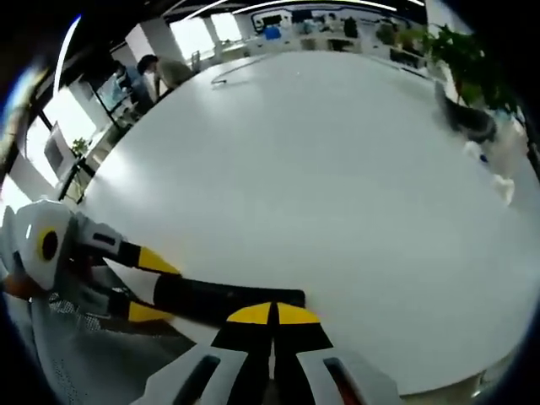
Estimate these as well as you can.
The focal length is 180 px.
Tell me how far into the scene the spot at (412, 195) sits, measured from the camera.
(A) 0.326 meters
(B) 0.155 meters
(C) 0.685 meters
B
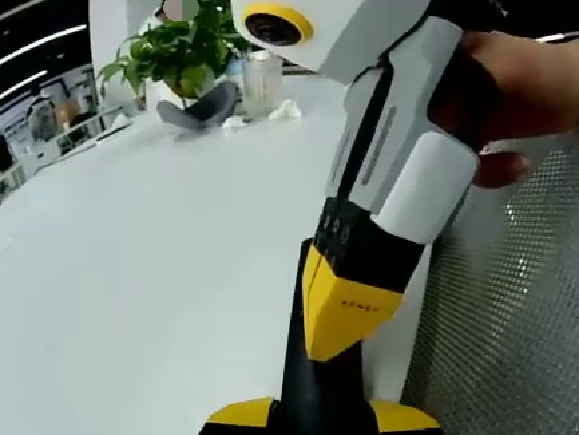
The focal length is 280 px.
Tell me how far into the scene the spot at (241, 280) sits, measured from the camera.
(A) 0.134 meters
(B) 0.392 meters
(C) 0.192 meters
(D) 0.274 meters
C
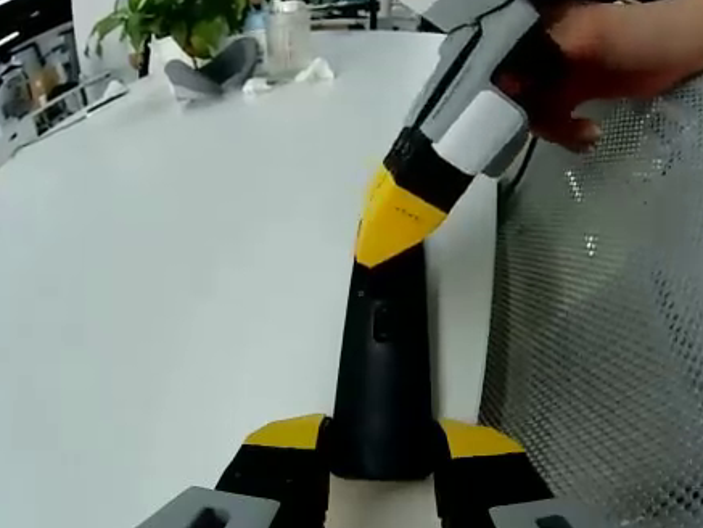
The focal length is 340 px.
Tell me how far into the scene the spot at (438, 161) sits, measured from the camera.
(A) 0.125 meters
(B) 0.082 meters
A
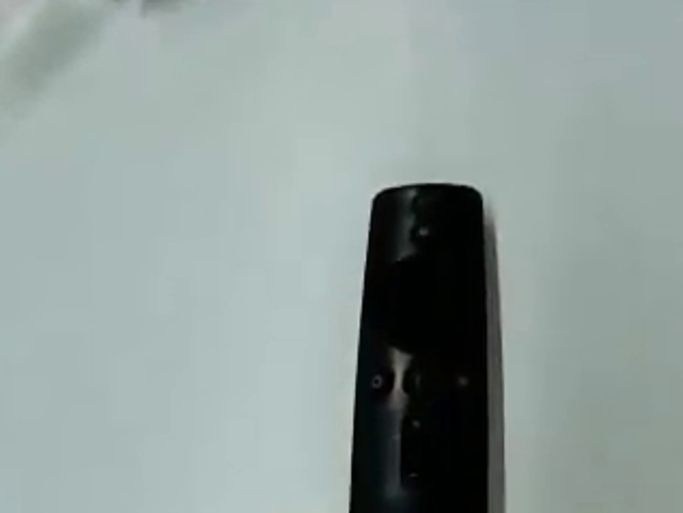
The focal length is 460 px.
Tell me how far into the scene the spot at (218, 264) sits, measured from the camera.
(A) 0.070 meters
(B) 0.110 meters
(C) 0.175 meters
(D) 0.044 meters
C
